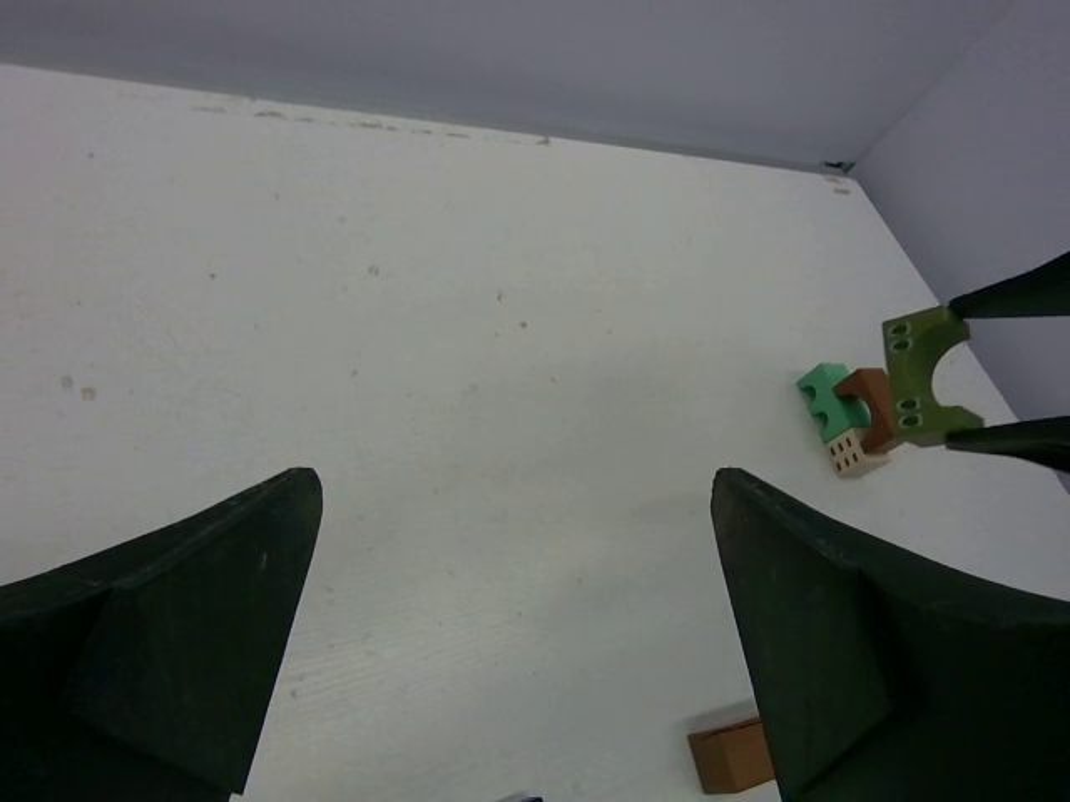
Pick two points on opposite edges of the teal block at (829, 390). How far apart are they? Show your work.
Real size ≈ 5.9 cm
Edge pixels: (818, 364), (847, 428)
Apparent size = sqrt((847 - 818)^2 + (428 - 364)^2) = 70 px
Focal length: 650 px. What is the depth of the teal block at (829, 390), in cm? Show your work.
Depth = focal length * real size / apparent size = 650 * 5.9 / 70 = 54.8 cm
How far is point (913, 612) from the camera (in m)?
0.072
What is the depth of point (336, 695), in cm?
30.3
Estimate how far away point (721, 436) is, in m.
0.494
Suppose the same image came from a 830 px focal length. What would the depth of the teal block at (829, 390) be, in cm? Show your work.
Depth = focal length * real size / apparent size = 830 * 5.9 / 70 = 70.0 cm
